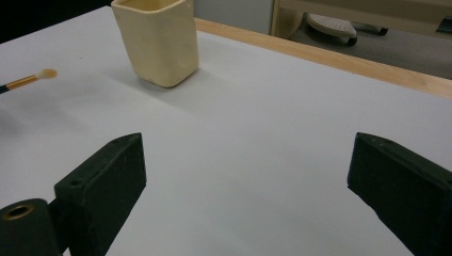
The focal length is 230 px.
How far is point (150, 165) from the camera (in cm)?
24.2
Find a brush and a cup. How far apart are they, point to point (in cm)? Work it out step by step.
Brush: pixel (47, 73), depth: about 26.0 cm
Cup: pixel (156, 21), depth: about 26.1 cm
Gap across the image: about 13.6 cm
Depth gap = 26.1 - 26.0 = 0.1 cm
Total distance = sqrt(gap across the image^2 + depth gap^2) = sqrt(13.6^2 + 0.1^2) = 13.6 cm
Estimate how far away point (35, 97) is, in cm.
32.8
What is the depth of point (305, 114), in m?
0.292
